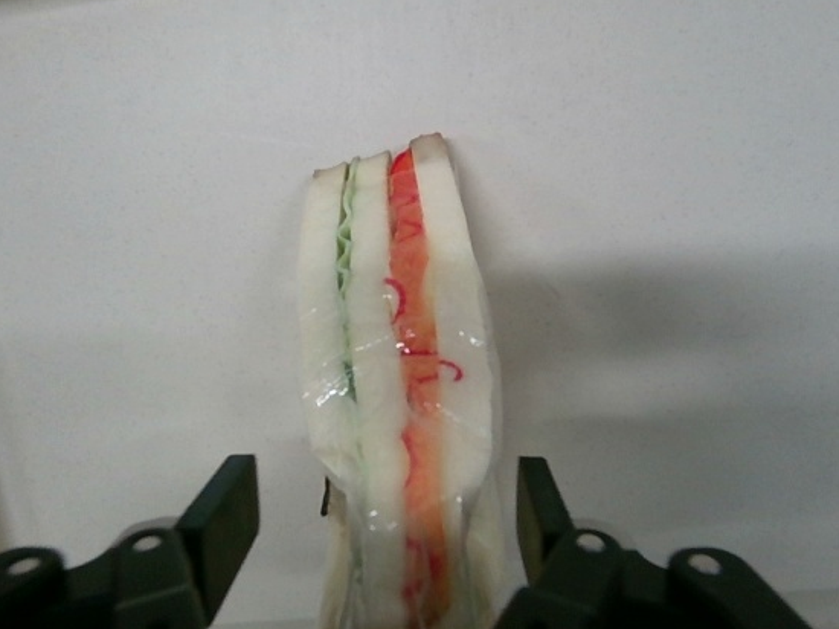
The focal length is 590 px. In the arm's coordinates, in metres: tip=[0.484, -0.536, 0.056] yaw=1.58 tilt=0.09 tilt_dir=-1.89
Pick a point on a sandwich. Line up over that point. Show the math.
Sandwich: pixel (398, 402)
Where the gripper would land: (390, 476)
Offset right in the picture: about 0.005 m
Offset up in the picture: about 0.028 m
Picture right, in the arm's axes = (cos(yaw), sin(yaw)) = (cos(1.58), sin(1.58)) = (-0.009, 1.000)
Picture up, in the arm's axes = (-sin(yaw), cos(yaw)) = (-1.000, -0.009)
Move = offset right * picture right + offset up * picture up = 0.005 * (-0.009, 1.000) + 0.028 * (-1.000, -0.009) = (-0.028, 0.005) m
Goal = tip + move = (0.484, -0.536) + (-0.028, 0.005) = (0.456, -0.531) m
Length of the move = sqrt((-0.028)^2 + 0.005^2) = 0.028 m
Lined up before the move (within 0.02 m)? 0.028 >= 0.02, so no
